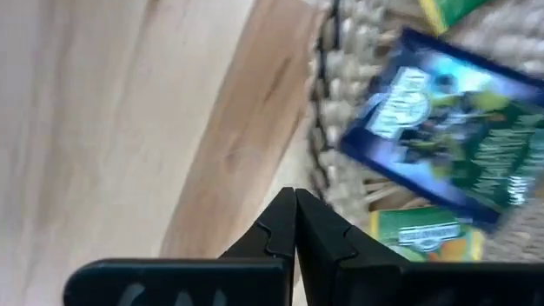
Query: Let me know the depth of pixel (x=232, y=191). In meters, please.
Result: 0.156 meters
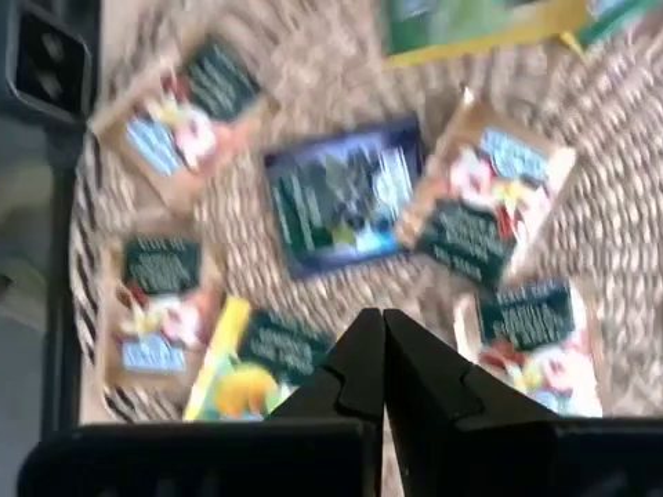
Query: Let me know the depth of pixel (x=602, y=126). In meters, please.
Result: 0.207 meters
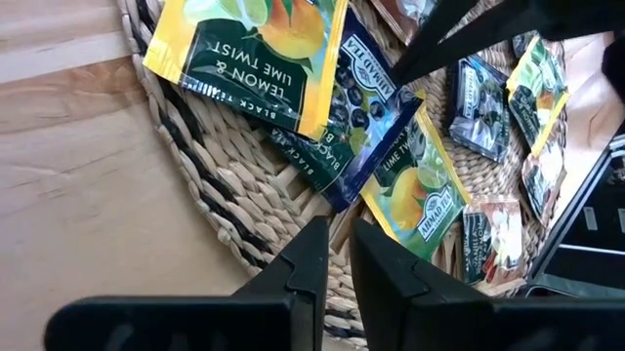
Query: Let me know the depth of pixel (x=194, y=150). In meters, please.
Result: 0.110 meters
